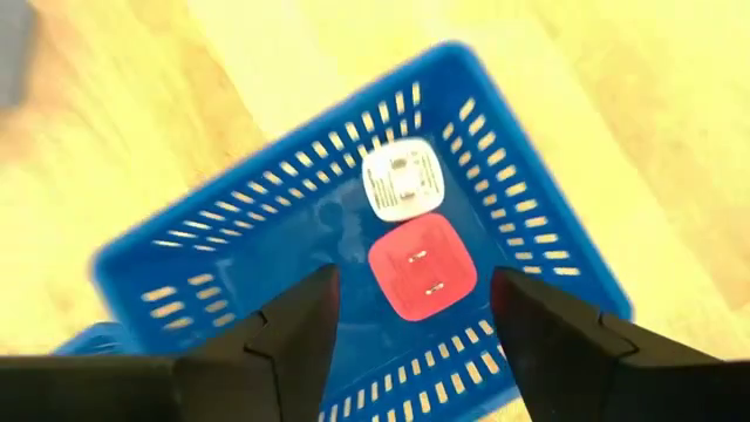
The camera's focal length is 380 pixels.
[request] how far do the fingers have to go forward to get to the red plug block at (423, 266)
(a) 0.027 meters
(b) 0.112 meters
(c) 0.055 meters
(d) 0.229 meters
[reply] (a) 0.027 meters
